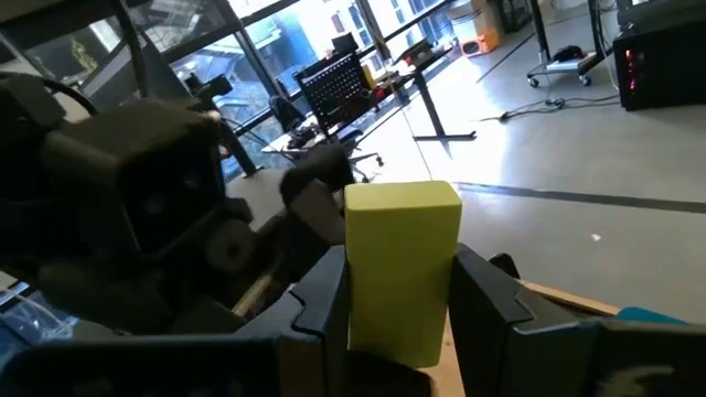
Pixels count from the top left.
How long is a straight line from the fingertips to the oblong yellow-green block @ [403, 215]?
Answer:
I'd put it at 2.7 centimeters.
